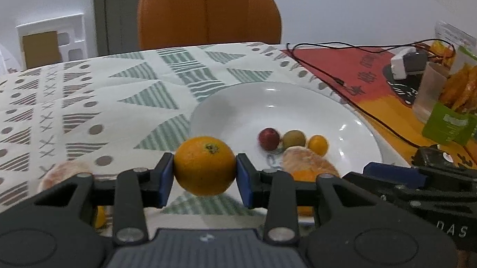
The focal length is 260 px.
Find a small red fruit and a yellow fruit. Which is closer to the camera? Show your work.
Small red fruit: at (269, 138), depth ~ 26.8 cm
Yellow fruit: at (204, 161), depth ~ 12.7 cm
Comparison: 12.7 < 26.8
Closer to the camera: yellow fruit
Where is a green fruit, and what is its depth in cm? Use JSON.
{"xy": [294, 138], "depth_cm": 26.5}
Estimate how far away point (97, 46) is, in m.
1.585
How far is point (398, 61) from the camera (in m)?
0.479
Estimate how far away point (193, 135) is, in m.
0.238
